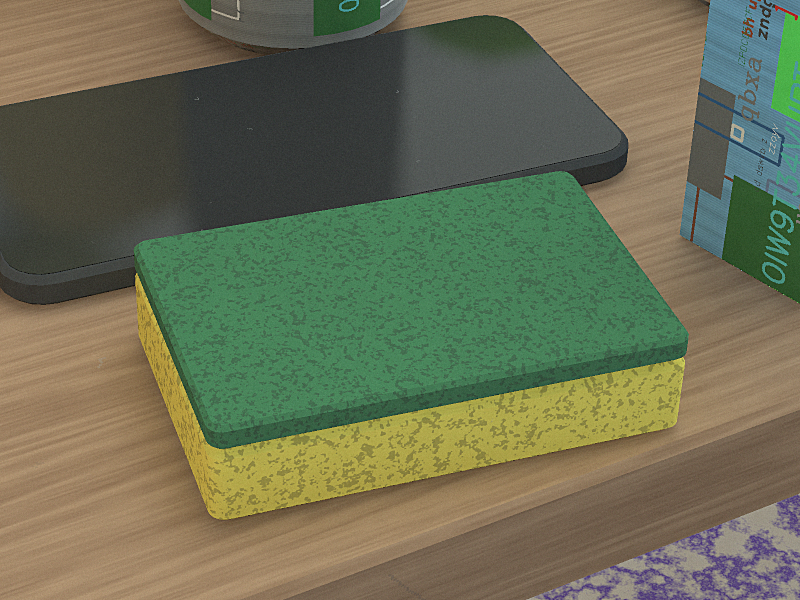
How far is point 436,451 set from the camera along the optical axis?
41.9cm

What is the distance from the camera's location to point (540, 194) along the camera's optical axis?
1.526 feet

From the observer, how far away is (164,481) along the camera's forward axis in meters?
0.423

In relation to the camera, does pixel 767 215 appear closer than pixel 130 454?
No

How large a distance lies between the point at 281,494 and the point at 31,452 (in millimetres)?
55

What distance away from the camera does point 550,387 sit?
0.421 meters

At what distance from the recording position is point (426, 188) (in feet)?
1.630

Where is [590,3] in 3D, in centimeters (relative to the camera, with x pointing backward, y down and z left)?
(-59.0, -8.3, -5.4)

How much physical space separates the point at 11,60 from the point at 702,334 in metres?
0.205

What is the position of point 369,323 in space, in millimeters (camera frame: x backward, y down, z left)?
(-425, 5, 6)

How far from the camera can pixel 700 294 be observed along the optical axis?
480 mm

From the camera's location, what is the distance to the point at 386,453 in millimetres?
415

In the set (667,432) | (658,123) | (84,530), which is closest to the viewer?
(84,530)

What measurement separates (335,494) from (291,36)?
172 mm

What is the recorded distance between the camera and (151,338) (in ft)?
1.451

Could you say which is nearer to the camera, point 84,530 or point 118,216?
point 84,530

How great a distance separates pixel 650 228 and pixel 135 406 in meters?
0.136
